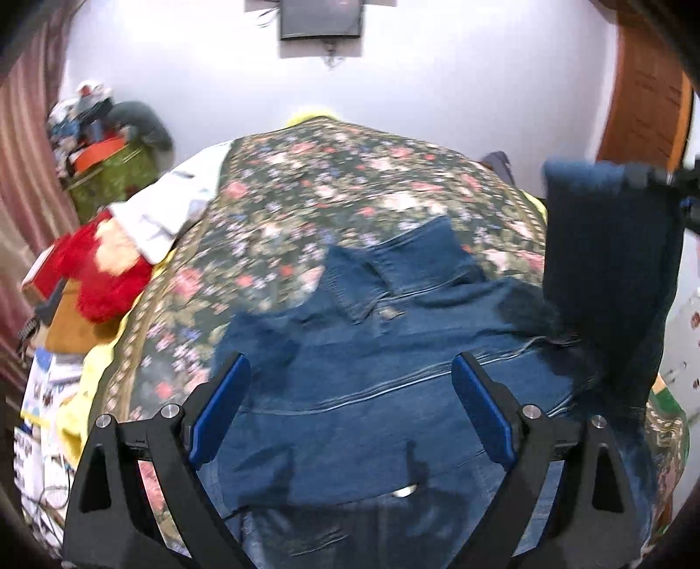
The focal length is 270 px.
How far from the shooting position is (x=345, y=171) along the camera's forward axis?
60.0 centimetres

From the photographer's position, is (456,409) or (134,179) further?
(134,179)

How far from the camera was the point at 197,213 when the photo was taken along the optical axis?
0.51 metres

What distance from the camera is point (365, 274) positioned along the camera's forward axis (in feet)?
1.14

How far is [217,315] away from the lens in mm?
324

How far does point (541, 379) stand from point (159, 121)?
181.9cm

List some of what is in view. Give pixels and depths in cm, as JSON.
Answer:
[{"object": "large blue denim garment", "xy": [372, 394], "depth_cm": 25.3}, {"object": "floral-patterned bedspread", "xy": [350, 184], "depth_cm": 58.3}]

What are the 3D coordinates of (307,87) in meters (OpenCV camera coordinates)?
(-0.229, -1.020, 1.130)

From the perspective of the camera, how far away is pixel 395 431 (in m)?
0.22

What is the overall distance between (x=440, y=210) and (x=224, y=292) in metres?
0.34

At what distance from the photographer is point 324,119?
680mm

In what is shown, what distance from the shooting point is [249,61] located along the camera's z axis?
3.170ft

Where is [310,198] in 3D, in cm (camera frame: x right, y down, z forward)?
(-8.3, -17.2, 53.1)

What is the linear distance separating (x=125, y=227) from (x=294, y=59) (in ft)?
3.96

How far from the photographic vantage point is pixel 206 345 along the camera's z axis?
0.29 metres

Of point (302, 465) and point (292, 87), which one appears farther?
point (292, 87)

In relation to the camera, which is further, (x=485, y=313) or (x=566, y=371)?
(x=485, y=313)

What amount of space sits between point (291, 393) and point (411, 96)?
1.52m
